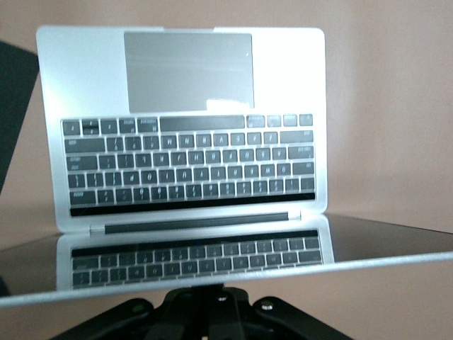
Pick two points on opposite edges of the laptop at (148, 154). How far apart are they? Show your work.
Actual size ≈ 30.2 cm
Edge pixels: (50, 158), (326, 147)
Apparent size = sqrt((326 - 50)^2 + (158 - 147)^2) = 276 px
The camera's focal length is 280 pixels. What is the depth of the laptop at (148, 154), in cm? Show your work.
Distance from the camera = focal length * actual size / apparent size = 280 * 30.2 / 276 = 30.6 cm
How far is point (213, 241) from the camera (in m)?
0.298
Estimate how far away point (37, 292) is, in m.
0.231
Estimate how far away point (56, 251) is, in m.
0.278
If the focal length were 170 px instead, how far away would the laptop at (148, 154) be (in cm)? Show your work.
Distance from the camera = focal length * actual size / apparent size = 170 * 30.2 / 276 = 18.6 cm
